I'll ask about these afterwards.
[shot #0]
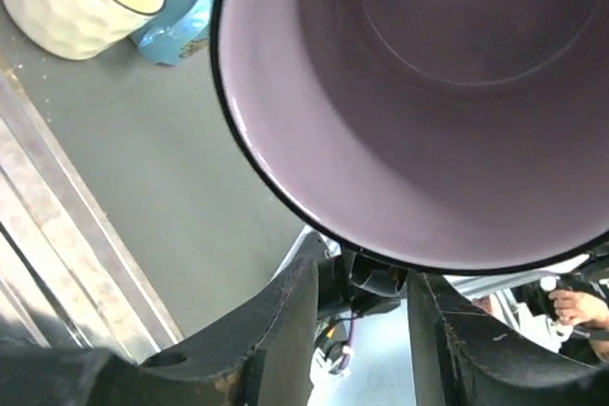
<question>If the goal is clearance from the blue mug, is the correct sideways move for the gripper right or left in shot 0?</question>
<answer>right</answer>
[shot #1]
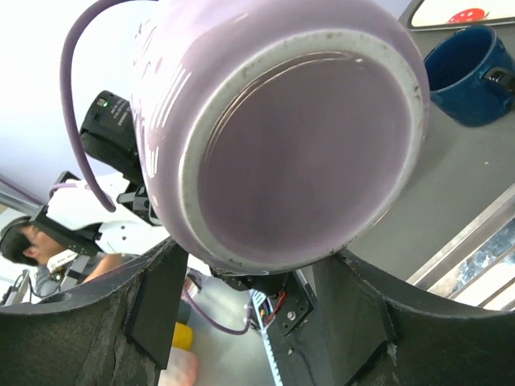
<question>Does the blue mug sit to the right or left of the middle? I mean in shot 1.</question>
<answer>right</answer>
